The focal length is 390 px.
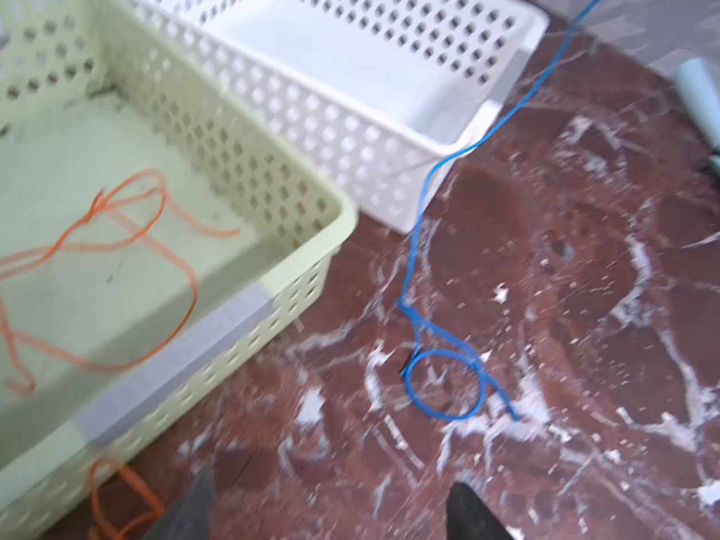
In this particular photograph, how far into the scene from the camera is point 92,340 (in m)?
0.213

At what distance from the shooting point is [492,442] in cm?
23.1

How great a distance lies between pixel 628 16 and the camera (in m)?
0.564

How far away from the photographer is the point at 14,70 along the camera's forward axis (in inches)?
10.69

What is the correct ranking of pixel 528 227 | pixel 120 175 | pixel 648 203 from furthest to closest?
pixel 648 203
pixel 528 227
pixel 120 175

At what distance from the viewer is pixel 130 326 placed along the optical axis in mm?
222

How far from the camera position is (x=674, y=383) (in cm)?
27.5

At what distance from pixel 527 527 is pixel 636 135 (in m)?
0.386

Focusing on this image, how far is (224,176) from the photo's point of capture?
0.889ft

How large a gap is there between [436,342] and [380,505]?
0.100m

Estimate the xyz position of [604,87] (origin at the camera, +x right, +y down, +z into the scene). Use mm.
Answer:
(271, -190, 466)

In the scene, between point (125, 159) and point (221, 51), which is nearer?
point (221, 51)

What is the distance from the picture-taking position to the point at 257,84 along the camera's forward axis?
0.866 ft

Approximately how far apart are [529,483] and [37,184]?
373 millimetres

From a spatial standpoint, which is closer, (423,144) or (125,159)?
(423,144)

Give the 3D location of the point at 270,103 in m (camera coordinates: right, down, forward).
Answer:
(-0.063, -0.109, 0.270)

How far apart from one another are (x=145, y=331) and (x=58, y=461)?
113 millimetres

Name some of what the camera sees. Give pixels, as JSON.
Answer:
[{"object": "orange cable", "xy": [89, 251]}]
